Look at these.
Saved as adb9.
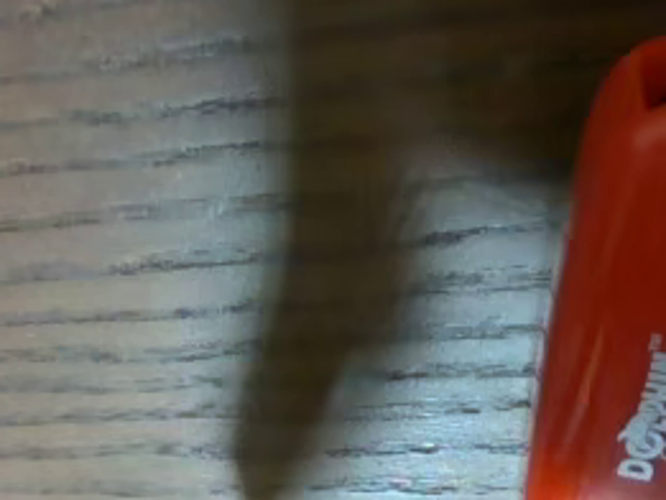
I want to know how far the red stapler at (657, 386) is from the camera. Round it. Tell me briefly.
About 6 cm.
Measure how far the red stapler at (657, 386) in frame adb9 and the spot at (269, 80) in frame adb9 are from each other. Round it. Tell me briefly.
The distance is about 5 cm.
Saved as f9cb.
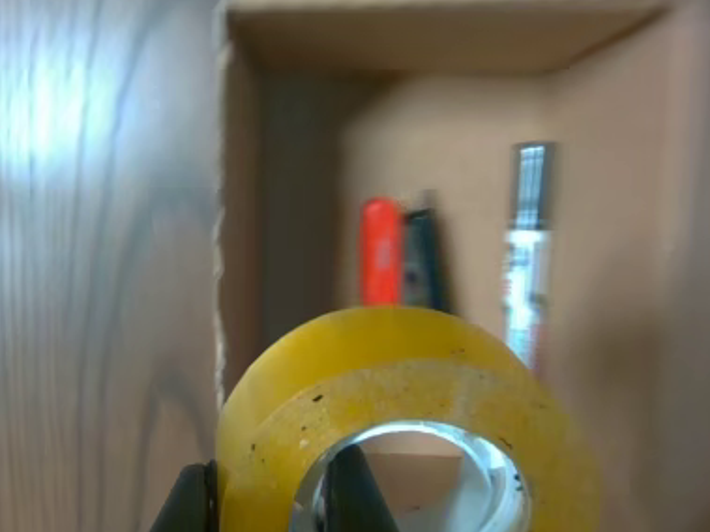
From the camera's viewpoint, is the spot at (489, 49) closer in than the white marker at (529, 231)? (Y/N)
Y
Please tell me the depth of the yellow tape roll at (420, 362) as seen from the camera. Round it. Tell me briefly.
The depth is 9 cm.
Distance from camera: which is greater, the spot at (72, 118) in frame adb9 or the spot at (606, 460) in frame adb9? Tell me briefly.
The spot at (72, 118) in frame adb9, it's more distant.
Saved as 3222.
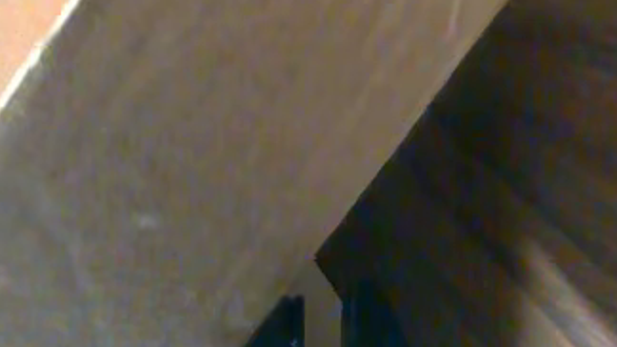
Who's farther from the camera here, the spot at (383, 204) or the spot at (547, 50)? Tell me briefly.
The spot at (383, 204).
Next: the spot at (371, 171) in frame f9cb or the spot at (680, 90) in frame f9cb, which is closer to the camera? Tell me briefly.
Should be the spot at (680, 90) in frame f9cb.
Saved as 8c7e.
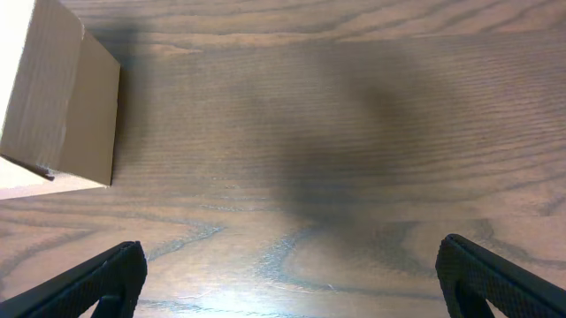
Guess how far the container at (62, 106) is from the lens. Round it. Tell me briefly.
It's about 21 cm away.
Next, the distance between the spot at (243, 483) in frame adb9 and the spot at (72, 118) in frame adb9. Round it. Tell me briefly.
Roughly 5 cm in a straight line.
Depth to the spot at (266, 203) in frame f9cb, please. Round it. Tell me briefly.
Approximately 28 cm.
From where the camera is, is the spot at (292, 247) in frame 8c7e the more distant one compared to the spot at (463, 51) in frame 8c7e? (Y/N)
N
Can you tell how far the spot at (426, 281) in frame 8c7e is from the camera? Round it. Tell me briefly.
Its depth is about 9 cm.
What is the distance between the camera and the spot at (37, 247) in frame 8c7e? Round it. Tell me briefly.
Estimated at 25 cm.
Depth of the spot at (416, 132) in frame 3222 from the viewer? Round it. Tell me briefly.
About 12 cm from the camera.
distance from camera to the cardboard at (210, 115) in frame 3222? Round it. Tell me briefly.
Looks like 7 cm.
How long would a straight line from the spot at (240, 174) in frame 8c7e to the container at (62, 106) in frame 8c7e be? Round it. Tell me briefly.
Roughly 14 cm in a straight line.
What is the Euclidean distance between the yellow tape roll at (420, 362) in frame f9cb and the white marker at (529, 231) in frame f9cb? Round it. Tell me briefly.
approx 22 cm
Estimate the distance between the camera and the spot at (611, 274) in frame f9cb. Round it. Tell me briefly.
Maybe 24 cm.
